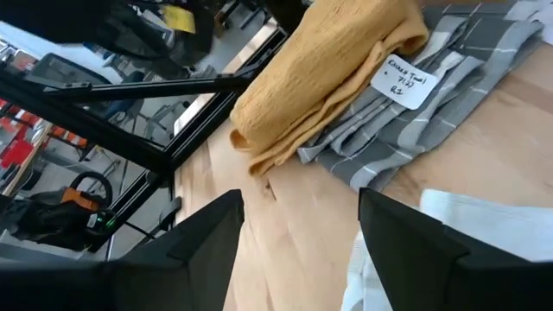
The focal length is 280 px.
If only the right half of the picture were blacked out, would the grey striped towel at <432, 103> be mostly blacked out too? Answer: yes
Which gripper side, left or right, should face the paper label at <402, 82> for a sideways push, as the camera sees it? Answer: right
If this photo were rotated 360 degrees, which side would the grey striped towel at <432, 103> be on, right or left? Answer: right
